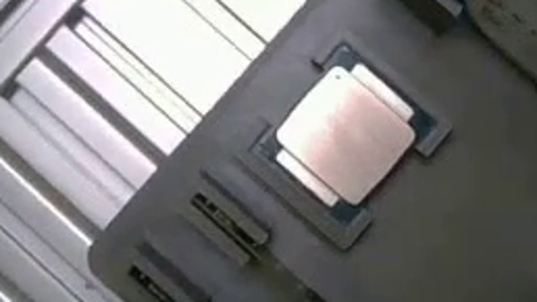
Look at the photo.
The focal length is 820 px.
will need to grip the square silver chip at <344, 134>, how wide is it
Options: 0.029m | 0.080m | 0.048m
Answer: 0.048m
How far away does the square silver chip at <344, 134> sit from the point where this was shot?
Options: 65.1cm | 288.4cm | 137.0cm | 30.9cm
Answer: 30.9cm
